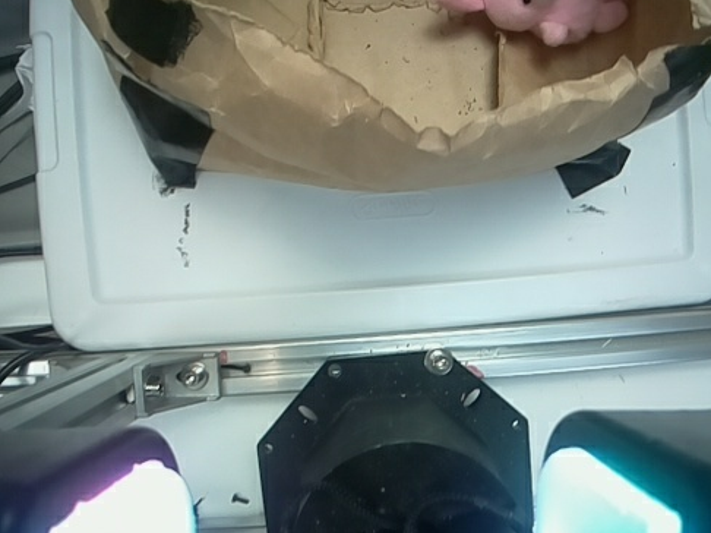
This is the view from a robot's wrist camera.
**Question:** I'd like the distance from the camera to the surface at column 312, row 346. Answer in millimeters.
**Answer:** 303mm.

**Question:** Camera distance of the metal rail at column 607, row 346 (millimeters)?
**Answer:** 305mm.

